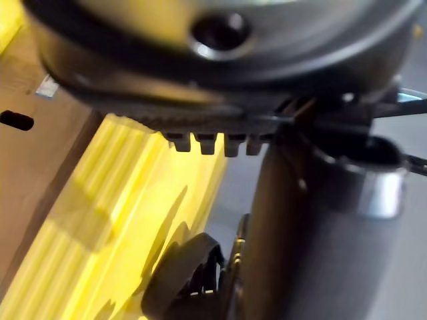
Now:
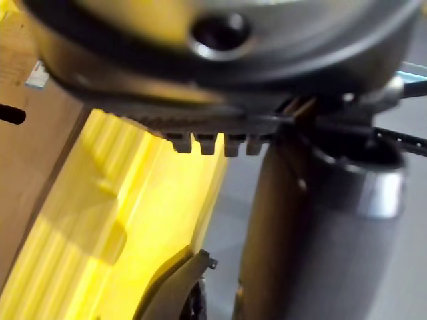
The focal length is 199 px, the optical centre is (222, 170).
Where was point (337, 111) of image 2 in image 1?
on the gripper
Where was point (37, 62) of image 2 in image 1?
[48, 74]
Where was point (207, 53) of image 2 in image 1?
moved
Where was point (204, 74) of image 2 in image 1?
on the gripper
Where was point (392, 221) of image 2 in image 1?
on the gripper
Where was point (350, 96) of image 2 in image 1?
on the gripper
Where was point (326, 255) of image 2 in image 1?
on the gripper
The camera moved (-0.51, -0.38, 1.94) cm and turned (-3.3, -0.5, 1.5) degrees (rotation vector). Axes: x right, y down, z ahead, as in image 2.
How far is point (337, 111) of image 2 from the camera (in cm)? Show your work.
In image 1: it moves with the camera, so can't triangulate
Depth by eye ≈ 5.3 cm
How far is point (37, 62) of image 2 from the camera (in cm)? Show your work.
In image 1: (48, 74)
Lens distortion: small
With the camera's turn undone = (48, 74) rotated by (3.3, 0.5, -1.5) degrees = (43, 65)
Shift in x = 43 − 37 = 6 px, too small to triangulate
Depth by eye ≈ 34.1 cm
